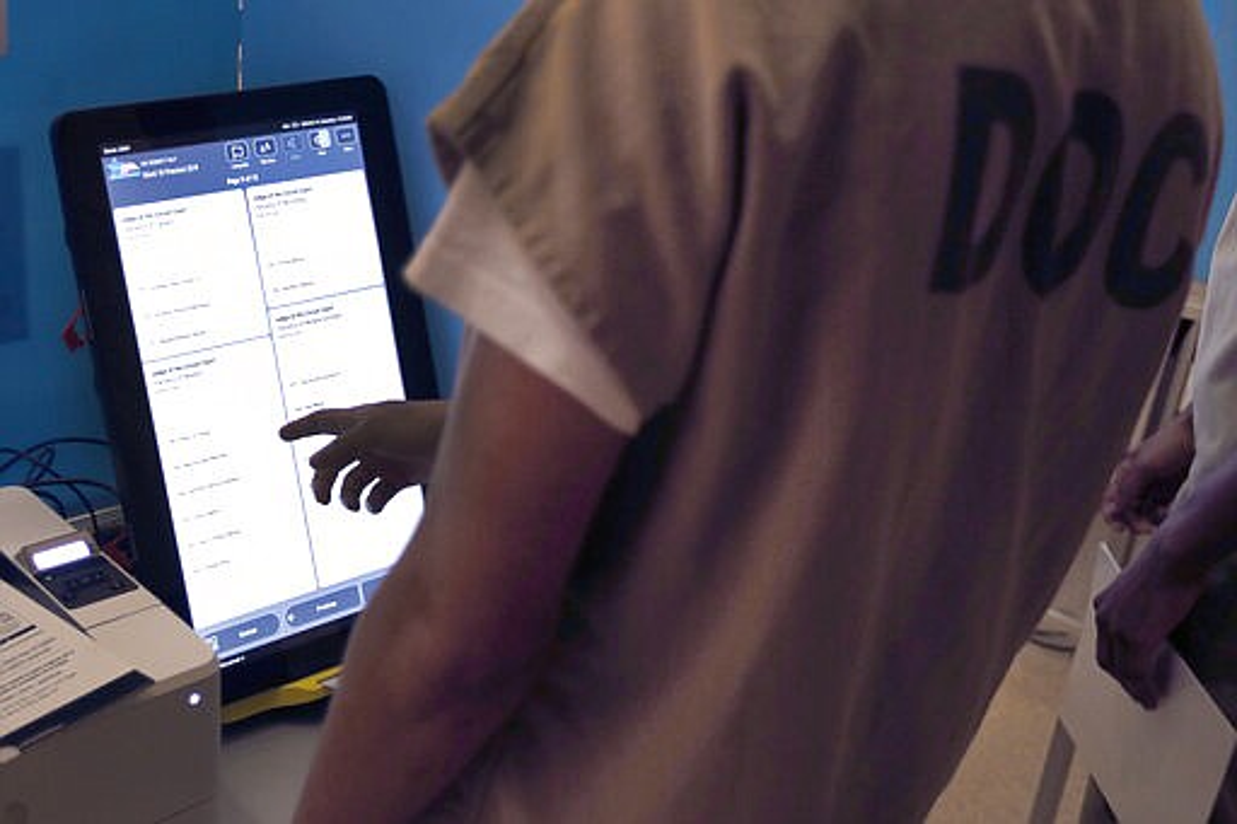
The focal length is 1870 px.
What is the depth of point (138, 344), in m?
1.605
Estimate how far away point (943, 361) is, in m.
1.062
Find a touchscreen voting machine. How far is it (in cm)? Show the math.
Location: (245, 349)
Edge pixels: (225, 97), (269, 687)
Span in the image = √((269 − 225)² + (687 − 97)²) = 592 px
Physical span ≈ 53.0 cm
Distance = focal length × physical span ÷ span in the image = 1870 × 53.0 ÷ 592 = 167.4 cm
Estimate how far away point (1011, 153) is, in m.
1.037
